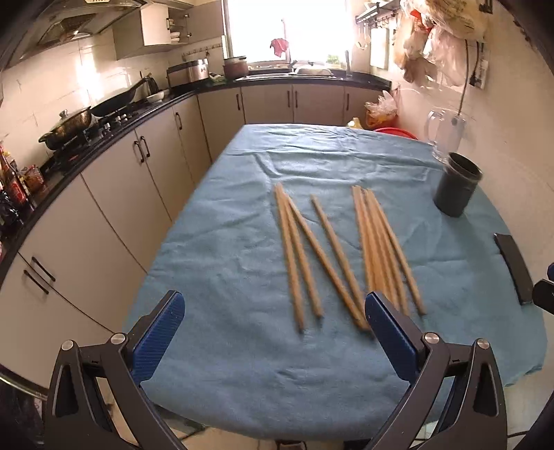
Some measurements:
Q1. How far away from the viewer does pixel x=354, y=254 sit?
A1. I'd estimate 261 mm.

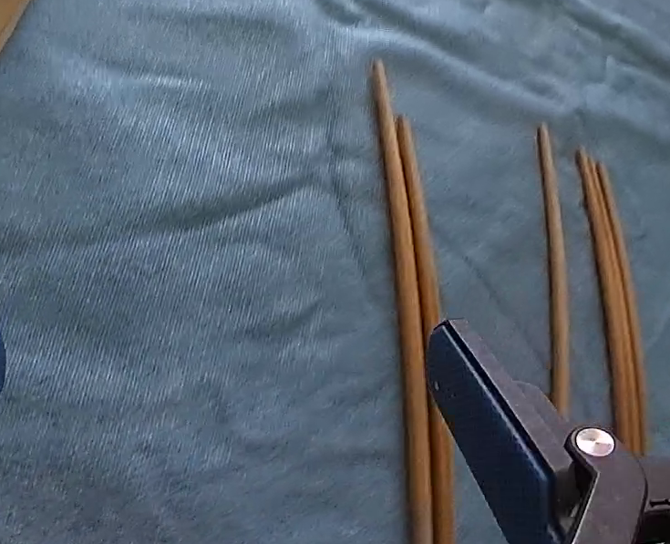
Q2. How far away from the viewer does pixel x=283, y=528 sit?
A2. I'd estimate 184 mm.

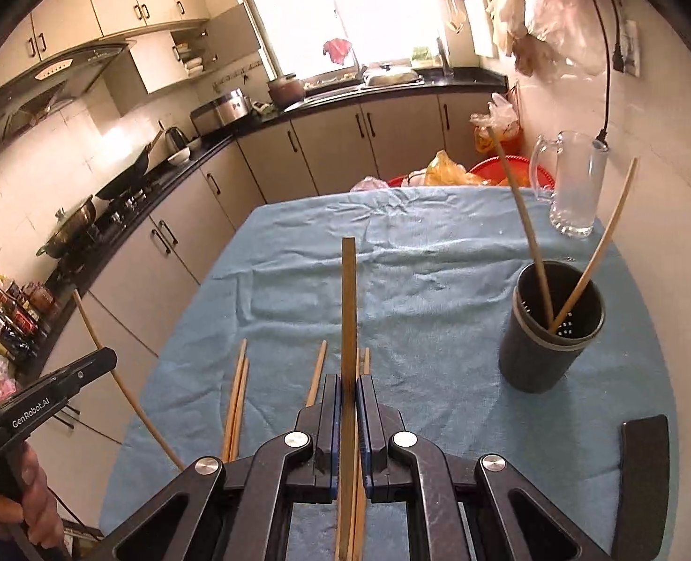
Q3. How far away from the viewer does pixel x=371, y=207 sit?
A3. I'd estimate 506 mm.

